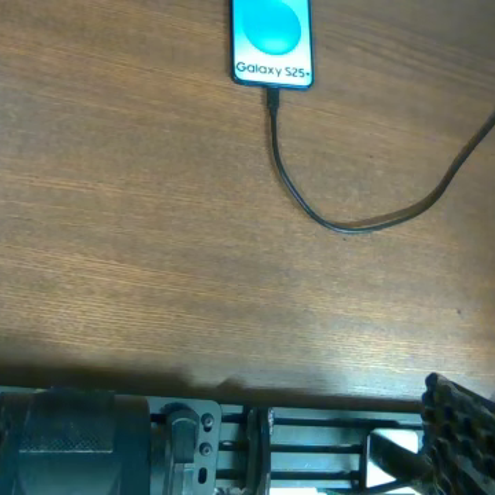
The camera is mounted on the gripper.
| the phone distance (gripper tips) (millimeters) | 375 |
